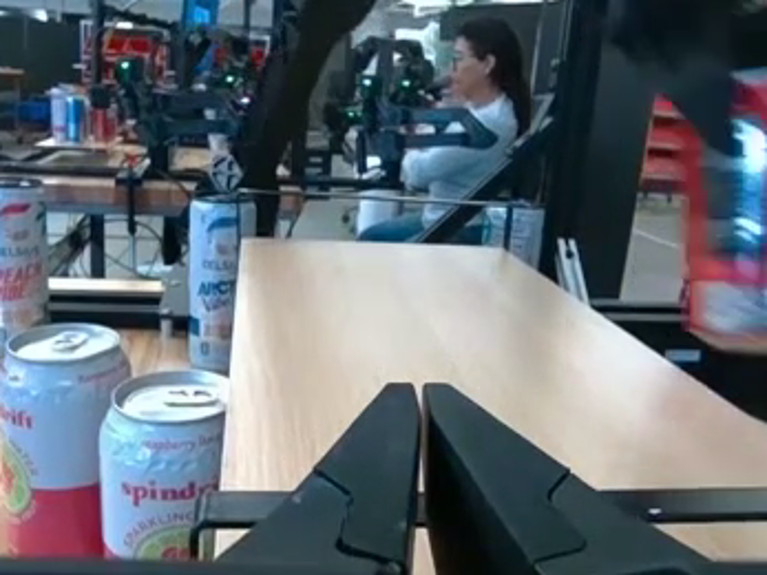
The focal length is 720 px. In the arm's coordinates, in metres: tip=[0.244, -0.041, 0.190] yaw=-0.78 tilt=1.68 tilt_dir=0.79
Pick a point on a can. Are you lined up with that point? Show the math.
Can: pixel (763, 211)
Going straight down, the gripper lands: below the image
Offset right in the image ~ 0.166 m
Offset up in the image ~ 0.211 m
Image right, in the arm's axes = (cos(yaw), sin(yaw)) = (cos(-0.78), sin(-0.78)) = (0.711, -0.703)
Image up, in the arm's axes = (-sin(yaw), cos(yaw)) = (0.703, 0.711)
Move = offset right * image right + offset up * image up = 0.166 * (0.711, -0.703) + 0.211 * (0.703, 0.711) = (0.266, 0.033) m
Goal = tip + move = (0.244, -0.041) + (0.266, 0.033) = (0.510, -0.008) m
Distance to move = sqrt(0.266**2 + 0.033**2) = 0.268 m
Lined up (within 0.02 m)? 0.268 >= 0.02, so no
